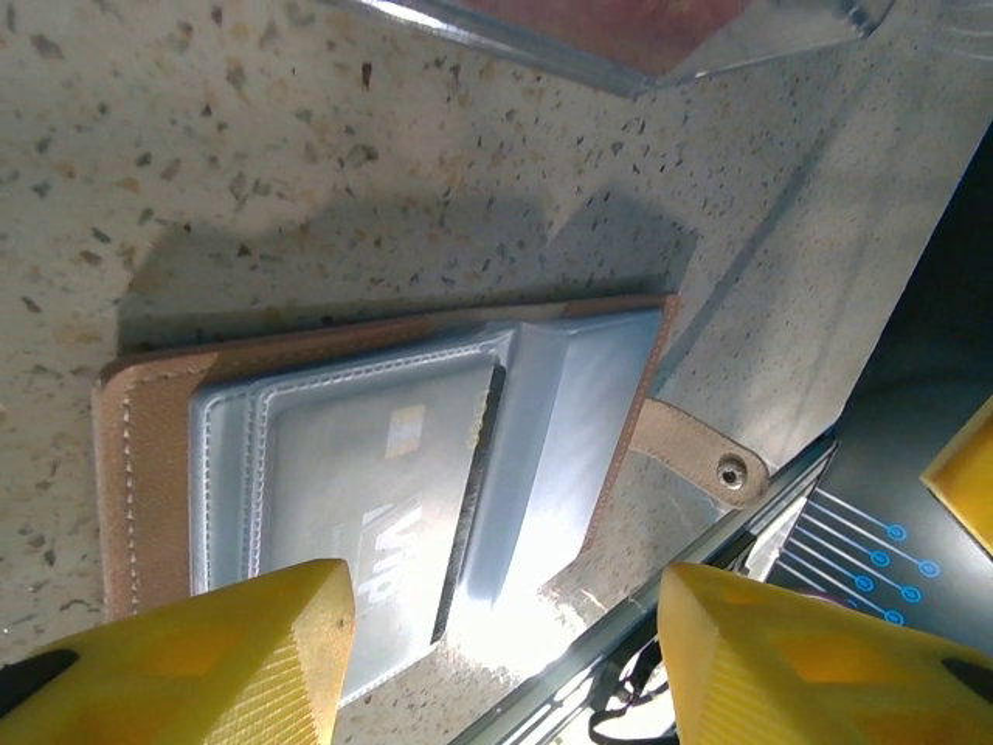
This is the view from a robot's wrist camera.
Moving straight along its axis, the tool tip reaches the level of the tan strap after ten centimetres.
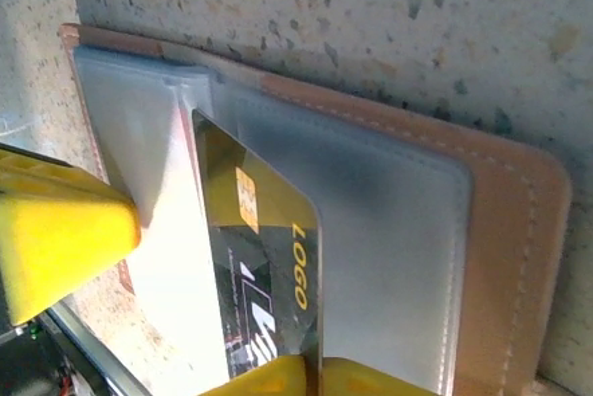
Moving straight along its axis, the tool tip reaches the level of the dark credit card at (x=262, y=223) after two centimetres.
